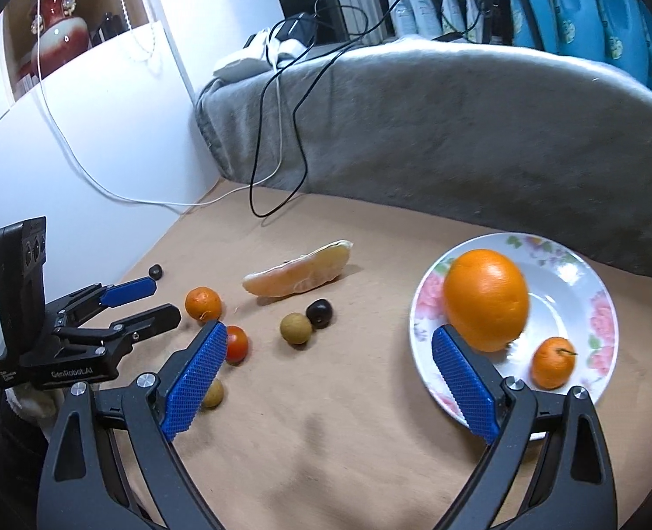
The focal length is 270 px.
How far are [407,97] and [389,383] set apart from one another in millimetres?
245

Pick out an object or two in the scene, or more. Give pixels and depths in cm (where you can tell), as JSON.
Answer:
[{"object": "floral plate", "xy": [588, 281]}, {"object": "peeled pomelo segment", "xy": [299, 272], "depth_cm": 25.5}, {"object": "tan longan", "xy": [296, 328], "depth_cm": 21.2}, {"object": "small mandarin", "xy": [553, 363]}, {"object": "dark fruit", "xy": [320, 313], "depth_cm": 22.5}]

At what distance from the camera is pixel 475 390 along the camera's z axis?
0.229ft

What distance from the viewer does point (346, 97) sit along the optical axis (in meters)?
0.243

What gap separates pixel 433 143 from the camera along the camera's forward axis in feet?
0.750

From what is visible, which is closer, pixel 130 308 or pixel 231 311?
pixel 231 311

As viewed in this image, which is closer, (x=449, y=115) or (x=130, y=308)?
(x=449, y=115)

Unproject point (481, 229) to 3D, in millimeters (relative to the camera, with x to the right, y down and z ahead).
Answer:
(171, -37, 259)

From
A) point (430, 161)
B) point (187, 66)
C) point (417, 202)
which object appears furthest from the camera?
point (187, 66)

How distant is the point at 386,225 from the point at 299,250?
10.4 cm

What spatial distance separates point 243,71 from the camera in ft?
1.025

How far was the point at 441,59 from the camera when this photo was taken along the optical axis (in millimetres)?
161

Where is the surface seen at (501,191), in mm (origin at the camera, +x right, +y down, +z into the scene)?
(172, -70, 217)

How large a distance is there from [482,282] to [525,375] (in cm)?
8.4

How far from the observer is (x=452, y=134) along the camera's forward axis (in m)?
0.208

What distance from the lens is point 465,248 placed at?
0.705ft

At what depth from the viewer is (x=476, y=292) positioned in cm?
15.1

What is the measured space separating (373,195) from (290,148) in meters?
0.136
